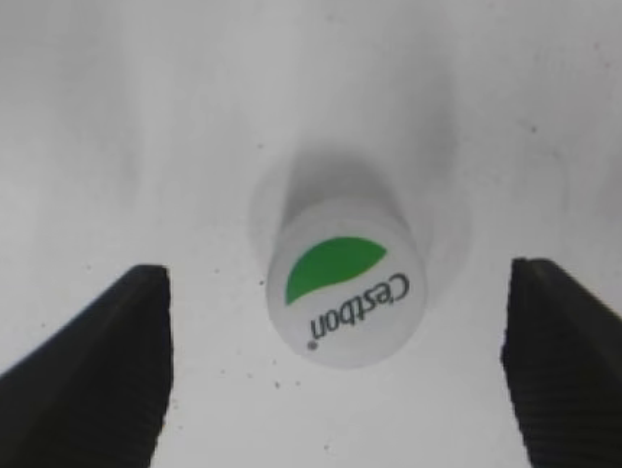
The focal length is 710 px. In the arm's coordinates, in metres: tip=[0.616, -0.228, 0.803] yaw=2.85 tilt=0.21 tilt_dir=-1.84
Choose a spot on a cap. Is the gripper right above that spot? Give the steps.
Cap: pixel (344, 293)
Going straight down, the gripper lands at: (343, 294)
Gap right in the picture ≈ 0.001 m
Gap up in the picture ≈ 0.000 m
Picture right, in the arm's axes = (cos(yaw), sin(yaw)) = (cos(2.85), sin(2.85)) = (-0.958, 0.287)
Picture up, in the arm's axes = (-sin(yaw), cos(yaw)) = (-0.287, -0.958)
Move = gap right × picture right + gap up × picture up = 0.001 × (-0.958, 0.287) + 0.000 × (-0.287, -0.958) = (-0.001, 0.000) m
New position = tip + move = (0.616, -0.228) + (-0.001, 0.000) = (0.615, -0.228) m
Length of the move = √((-0.001)² + 0.000²) = 0.001 m
Lined up (within 0.02 m)? 0.001 < 0.02, so yes
